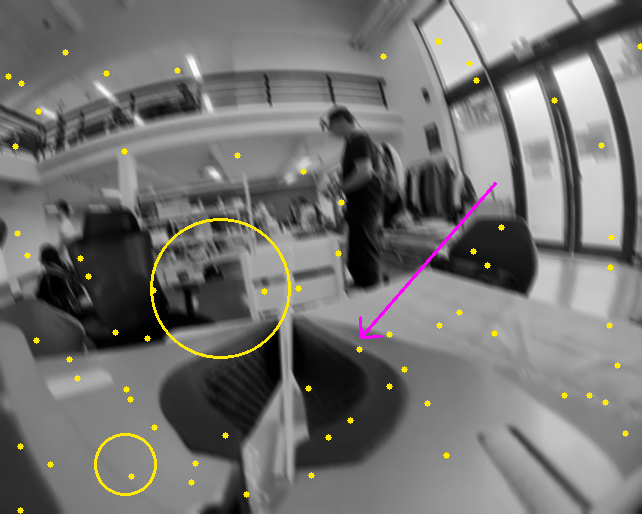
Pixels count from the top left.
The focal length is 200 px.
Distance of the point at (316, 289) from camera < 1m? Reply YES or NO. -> YES.
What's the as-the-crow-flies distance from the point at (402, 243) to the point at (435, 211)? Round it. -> 0.9m.
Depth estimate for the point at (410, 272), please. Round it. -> 2.6m.
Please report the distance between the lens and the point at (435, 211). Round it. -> 3.1m.
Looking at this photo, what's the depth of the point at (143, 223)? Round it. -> 2.5m.
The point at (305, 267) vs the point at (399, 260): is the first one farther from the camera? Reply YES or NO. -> NO.
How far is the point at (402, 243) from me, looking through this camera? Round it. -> 2.9m.
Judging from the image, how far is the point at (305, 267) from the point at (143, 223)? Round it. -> 3.5m.
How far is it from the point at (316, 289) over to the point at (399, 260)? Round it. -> 2.6m.
